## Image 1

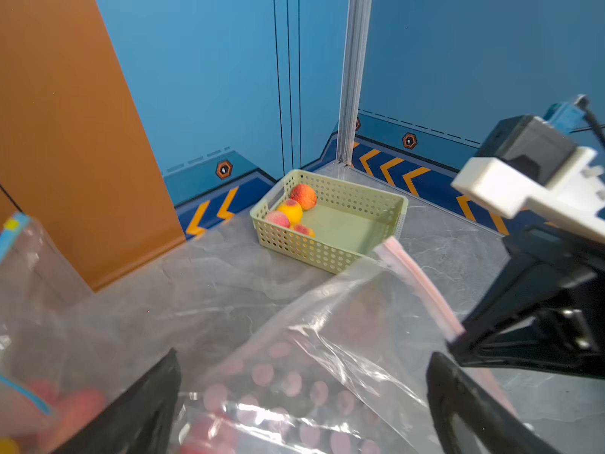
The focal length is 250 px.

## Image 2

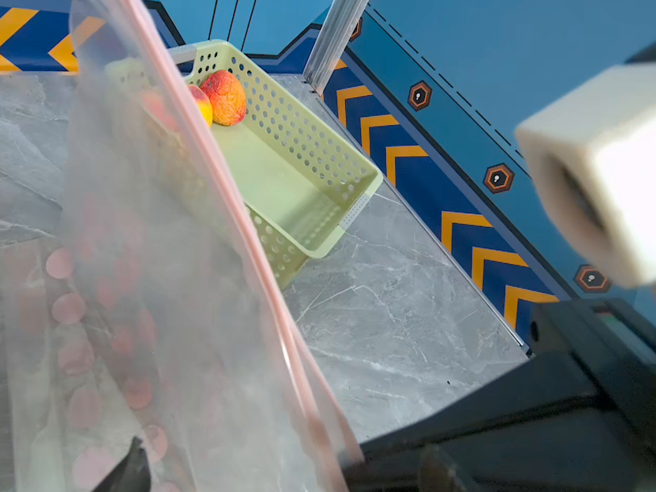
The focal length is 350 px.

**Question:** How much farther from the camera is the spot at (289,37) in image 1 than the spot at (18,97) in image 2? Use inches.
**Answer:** 8.0

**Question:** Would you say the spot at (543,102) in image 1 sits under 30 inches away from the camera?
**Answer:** yes

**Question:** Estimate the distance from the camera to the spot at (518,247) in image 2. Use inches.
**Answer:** 24.9

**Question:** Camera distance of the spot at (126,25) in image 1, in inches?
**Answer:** 15.0

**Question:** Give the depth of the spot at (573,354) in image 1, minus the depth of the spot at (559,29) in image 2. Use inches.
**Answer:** -15.2

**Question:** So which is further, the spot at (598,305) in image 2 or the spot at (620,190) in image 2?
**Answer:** spot at (598,305) in image 2

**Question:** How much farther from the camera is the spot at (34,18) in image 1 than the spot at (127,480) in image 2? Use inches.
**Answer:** 9.6

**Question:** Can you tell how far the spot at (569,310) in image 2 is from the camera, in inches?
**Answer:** 5.2

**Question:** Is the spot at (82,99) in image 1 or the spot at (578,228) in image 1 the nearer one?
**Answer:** spot at (578,228) in image 1

